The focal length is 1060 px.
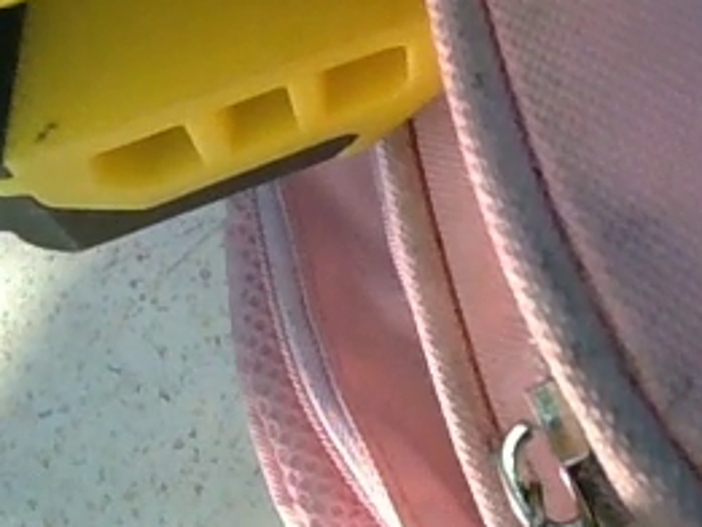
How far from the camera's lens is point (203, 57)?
4.05 inches

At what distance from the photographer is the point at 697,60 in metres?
0.074

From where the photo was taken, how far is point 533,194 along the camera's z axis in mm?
74

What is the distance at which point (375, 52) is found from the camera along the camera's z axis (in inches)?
4.09

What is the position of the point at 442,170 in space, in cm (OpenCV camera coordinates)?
(1.0, -1.0, 11.8)

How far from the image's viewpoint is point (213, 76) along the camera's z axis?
10.2cm

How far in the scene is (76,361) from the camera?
0.349 m

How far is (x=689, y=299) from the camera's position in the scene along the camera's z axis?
69 millimetres

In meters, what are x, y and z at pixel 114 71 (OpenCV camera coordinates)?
(-0.022, -0.018, 0.104)

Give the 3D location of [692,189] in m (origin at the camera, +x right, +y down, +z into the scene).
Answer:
(0.024, -0.005, 0.071)

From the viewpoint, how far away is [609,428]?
68mm

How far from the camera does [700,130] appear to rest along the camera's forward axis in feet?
0.237
